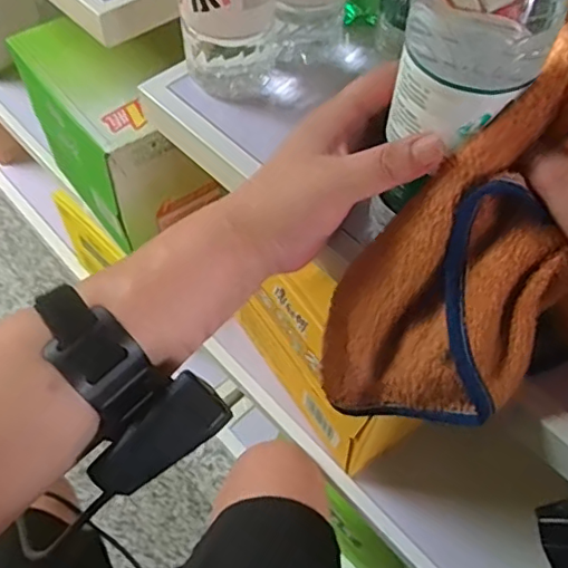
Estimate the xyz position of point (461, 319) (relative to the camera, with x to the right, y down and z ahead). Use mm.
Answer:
(88, 18, 305)

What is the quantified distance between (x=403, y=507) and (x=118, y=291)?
0.67 metres

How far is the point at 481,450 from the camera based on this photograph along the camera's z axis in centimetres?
80.6

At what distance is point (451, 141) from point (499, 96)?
0.091ft

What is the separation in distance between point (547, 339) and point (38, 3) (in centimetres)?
98.4

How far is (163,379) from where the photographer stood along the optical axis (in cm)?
32.2

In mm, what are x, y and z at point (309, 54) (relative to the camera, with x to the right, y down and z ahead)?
(20, -174, 471)

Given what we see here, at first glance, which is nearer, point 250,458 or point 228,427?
point 250,458

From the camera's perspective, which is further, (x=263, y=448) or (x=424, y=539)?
(x=424, y=539)

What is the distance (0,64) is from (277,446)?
79.1 centimetres

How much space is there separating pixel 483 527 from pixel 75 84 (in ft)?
2.35

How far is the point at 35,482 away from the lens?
11.81 inches

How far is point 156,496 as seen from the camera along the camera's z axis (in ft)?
3.65

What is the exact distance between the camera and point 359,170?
0.30 meters

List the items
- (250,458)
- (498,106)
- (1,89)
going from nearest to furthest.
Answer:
(498,106)
(250,458)
(1,89)

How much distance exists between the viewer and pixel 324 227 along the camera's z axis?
32.0cm

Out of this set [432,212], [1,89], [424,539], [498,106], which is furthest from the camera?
[1,89]

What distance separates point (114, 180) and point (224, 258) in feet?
1.24

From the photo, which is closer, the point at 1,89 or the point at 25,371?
the point at 25,371

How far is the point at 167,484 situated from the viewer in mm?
1124

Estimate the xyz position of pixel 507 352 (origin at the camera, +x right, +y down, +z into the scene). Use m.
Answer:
(0.110, 0.033, 0.302)

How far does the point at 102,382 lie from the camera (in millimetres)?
302

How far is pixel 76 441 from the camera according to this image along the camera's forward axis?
1.016ft
